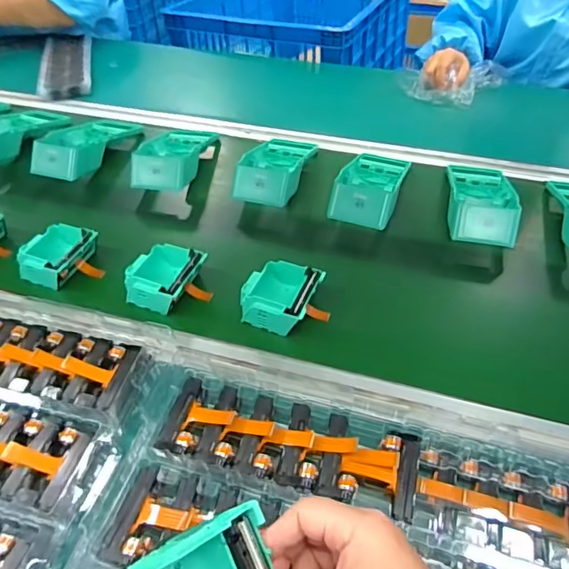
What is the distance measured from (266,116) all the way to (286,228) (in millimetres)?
628

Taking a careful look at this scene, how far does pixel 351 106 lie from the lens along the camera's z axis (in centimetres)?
114.2

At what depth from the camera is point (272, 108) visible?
46.08 inches

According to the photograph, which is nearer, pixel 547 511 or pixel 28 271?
pixel 547 511

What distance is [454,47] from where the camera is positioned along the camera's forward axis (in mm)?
956

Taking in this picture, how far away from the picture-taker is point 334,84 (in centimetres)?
111.9

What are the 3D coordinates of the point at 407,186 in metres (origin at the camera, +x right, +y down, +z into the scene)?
(0.184, -0.145, 0.708)

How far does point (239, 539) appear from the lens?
276 millimetres

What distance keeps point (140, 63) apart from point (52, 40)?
21.4cm

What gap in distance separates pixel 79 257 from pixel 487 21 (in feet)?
3.33

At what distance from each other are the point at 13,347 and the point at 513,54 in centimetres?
110.3

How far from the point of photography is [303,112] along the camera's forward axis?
1174mm

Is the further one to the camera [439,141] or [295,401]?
[439,141]

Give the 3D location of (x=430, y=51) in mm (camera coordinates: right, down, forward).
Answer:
(300, -478, 972)

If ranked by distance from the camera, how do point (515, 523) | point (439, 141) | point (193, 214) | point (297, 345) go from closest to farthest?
point (515, 523) < point (297, 345) < point (193, 214) < point (439, 141)

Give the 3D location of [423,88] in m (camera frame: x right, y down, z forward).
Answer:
(0.272, -0.382, 0.927)

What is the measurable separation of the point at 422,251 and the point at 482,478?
31.4cm

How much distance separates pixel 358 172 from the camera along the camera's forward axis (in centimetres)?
70.9

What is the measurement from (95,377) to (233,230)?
28.6 centimetres

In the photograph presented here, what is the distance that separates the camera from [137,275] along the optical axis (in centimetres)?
55.2

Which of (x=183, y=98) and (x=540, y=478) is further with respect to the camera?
(x=183, y=98)

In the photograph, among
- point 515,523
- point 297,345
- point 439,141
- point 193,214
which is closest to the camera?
point 515,523

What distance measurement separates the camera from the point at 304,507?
275 millimetres
